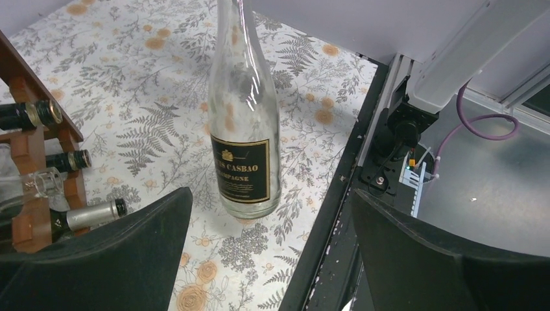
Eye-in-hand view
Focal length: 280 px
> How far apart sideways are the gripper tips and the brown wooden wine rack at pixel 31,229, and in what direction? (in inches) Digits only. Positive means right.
-9.3
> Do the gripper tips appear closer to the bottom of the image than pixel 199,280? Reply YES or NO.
NO
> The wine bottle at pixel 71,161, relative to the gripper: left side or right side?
left
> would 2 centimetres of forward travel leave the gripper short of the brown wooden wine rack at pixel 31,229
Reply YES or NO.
YES
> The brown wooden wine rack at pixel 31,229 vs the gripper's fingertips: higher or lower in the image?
lower
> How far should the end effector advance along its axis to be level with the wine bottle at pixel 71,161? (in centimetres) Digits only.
17.6
